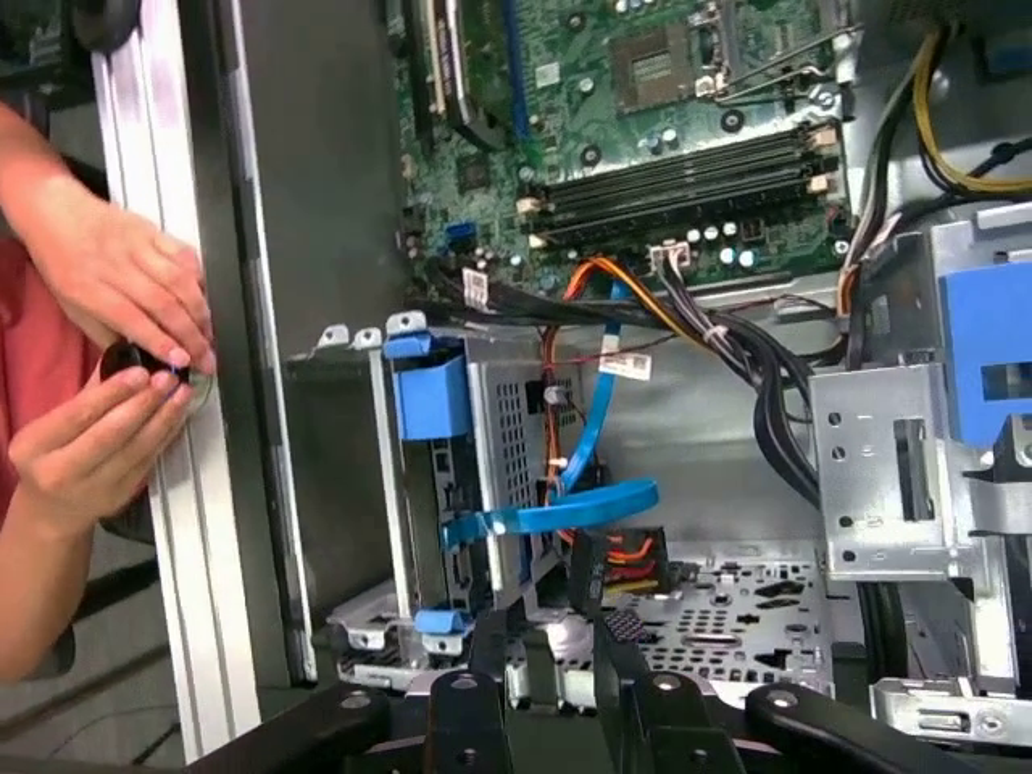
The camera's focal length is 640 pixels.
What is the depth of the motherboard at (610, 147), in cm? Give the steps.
Physical span: about 24.7 cm
Opposite edges: (403, 147), (840, 147)
Span in the image = 840 - 403 = 437 px
Distance from the camera = focal length * physical span / span in the image = 640 * 24.7 / 437 = 36.2 cm
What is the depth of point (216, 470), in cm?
50.3
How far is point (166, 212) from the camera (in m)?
0.513
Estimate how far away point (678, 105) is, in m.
0.336
